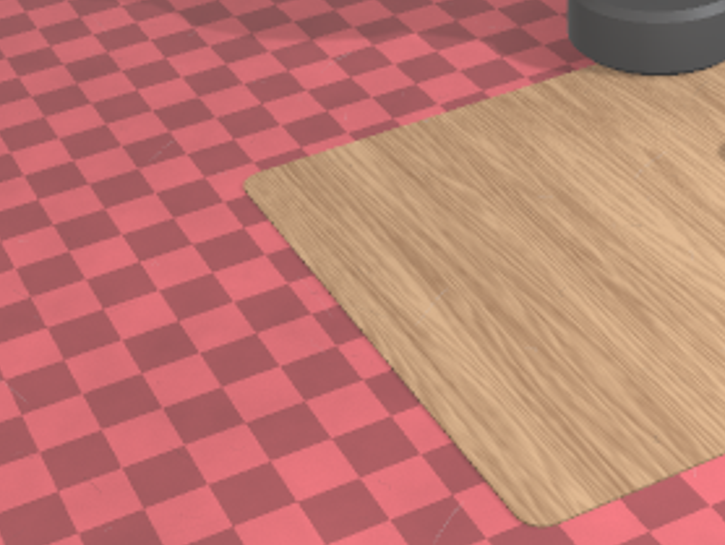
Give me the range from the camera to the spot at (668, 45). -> Looking through the camera, the spot at (668, 45) is about 810 mm away.
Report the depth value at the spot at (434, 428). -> Seen from the camera, the spot at (434, 428) lies at a depth of 629 mm.
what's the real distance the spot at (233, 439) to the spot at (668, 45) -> In the real scene, the spot at (233, 439) and the spot at (668, 45) are separated by 313 mm, point to point.
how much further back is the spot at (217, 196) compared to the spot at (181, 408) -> Behind the spot at (181, 408), at a greater camera distance, sits the spot at (217, 196), by 119 mm.
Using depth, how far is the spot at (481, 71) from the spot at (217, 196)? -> The real-world distance between the spot at (481, 71) and the spot at (217, 196) is approximately 160 mm.
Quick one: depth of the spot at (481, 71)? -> From where the picture was taken, the spot at (481, 71) is about 845 mm away.
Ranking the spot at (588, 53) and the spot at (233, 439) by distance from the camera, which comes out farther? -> Measured from the camera, the farther of the spot at (588, 53) and the spot at (233, 439) is the spot at (588, 53).
